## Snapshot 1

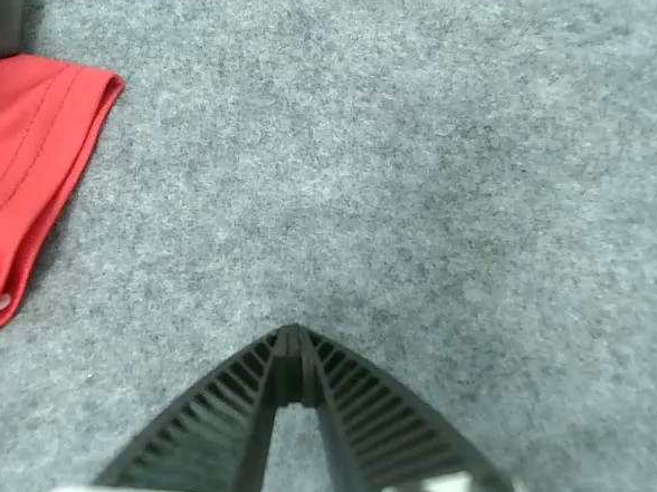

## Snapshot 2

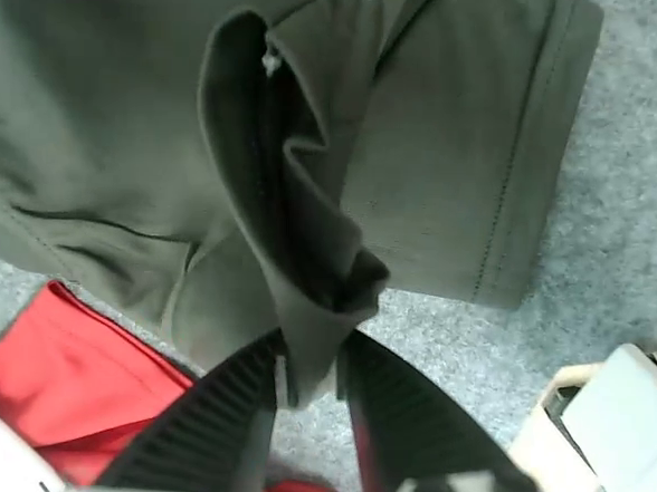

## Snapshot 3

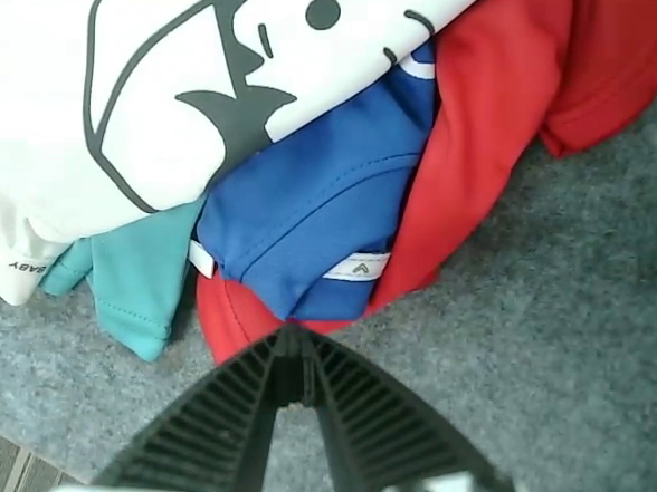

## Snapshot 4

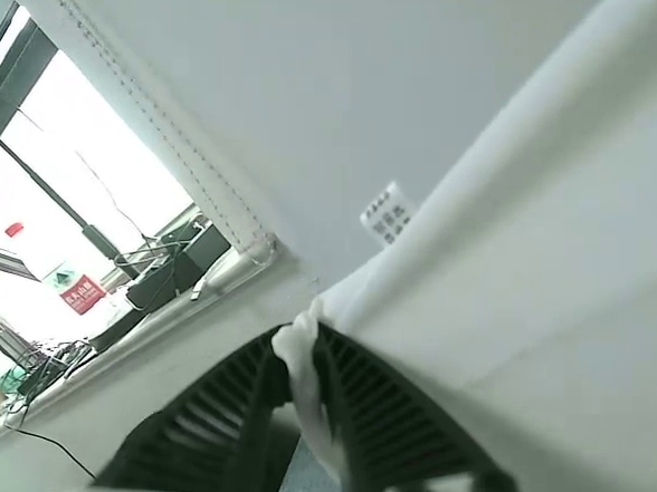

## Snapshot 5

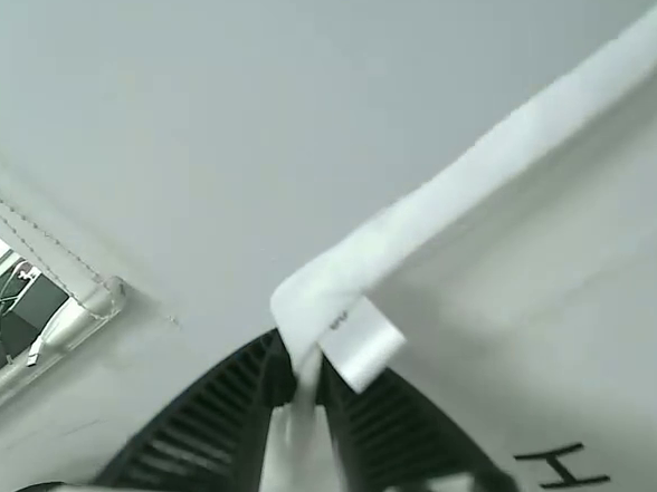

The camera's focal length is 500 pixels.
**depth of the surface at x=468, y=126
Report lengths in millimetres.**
roughly 524 mm

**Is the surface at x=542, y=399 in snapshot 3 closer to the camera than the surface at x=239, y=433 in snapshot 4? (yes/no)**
no

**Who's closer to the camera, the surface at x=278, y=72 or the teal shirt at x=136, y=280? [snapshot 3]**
the surface at x=278, y=72

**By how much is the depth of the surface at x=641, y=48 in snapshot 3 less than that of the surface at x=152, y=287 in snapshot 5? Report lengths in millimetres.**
431 mm

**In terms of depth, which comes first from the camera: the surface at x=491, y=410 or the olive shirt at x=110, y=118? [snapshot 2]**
the olive shirt at x=110, y=118

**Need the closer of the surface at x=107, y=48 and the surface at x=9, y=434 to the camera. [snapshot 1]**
the surface at x=9, y=434

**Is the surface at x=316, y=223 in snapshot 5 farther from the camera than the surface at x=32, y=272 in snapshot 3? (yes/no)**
yes

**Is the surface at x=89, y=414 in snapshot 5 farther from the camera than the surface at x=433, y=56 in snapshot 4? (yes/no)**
yes

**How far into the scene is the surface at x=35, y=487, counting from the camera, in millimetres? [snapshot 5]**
roughly 719 mm

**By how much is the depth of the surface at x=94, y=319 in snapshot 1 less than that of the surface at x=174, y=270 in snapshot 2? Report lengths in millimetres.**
32 mm

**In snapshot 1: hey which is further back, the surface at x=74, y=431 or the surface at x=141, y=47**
the surface at x=141, y=47

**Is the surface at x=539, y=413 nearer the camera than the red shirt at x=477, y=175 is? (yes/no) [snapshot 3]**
no

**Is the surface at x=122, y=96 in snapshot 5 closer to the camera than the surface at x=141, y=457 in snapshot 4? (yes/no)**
no

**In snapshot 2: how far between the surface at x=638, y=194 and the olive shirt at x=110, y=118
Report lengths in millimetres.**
roughly 195 mm

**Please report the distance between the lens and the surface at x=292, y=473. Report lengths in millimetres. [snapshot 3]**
roughly 219 mm

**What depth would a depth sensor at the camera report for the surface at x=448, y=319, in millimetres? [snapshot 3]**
roughly 199 mm

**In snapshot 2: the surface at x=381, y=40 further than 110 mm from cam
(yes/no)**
yes

